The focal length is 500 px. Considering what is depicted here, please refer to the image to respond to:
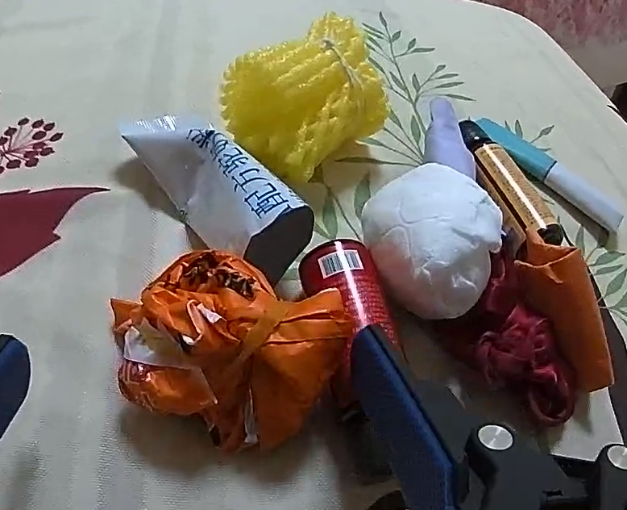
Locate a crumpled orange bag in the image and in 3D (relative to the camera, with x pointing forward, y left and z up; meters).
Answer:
(229, 353), at (0.112, 0.019, -0.023)

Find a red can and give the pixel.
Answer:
(351,288)

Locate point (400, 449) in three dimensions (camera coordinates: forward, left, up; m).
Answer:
(0.092, -0.019, -0.038)

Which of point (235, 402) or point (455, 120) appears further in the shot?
point (455, 120)

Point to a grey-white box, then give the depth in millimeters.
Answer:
(222, 192), 153 millimeters

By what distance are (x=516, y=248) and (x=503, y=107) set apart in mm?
133

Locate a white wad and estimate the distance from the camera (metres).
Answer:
(432,240), 0.130 metres

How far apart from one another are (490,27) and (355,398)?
13.51 inches

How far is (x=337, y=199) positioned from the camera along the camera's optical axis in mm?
195

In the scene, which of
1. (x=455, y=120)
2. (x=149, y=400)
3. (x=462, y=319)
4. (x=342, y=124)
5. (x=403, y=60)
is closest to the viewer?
(x=149, y=400)

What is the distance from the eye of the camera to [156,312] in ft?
0.369

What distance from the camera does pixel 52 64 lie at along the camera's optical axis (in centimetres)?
23.7

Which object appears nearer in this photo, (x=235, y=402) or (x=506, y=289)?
(x=235, y=402)

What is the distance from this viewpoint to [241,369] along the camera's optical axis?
0.370 ft

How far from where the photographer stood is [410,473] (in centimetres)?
8.7

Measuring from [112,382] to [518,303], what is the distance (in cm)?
13.0

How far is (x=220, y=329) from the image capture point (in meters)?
0.111

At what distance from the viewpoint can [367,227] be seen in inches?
5.97

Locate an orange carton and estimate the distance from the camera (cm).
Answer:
(571, 312), 14.5 cm

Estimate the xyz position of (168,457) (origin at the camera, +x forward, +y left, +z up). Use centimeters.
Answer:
(12.2, 3.6, -5.6)

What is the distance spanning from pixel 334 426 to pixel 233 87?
0.123 metres

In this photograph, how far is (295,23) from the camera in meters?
0.299
